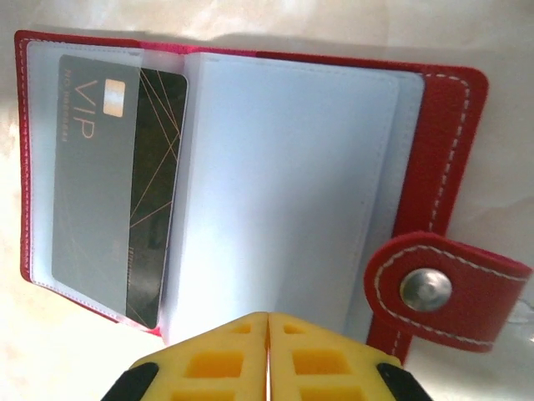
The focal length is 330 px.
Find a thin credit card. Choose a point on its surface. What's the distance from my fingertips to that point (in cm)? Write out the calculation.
Where the fingertips would meet: at (269, 328), depth ≈ 9.3 cm
Thin credit card: at (119, 112), depth ≈ 10.5 cm
Forward = object depth − fingertip depth = 10.5 − 9.3 = 1.2 cm
Right of the fingertips ≈ -4.8 cm
Down from the fingertips ≈ -6.5 cm
Distance = √(forward² + right² + down²) = √(1.2² + (-4.8)² + (-6.5)²) = 8.2 cm
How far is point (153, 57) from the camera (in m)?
0.10
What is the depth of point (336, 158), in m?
0.08
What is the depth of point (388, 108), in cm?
7.9
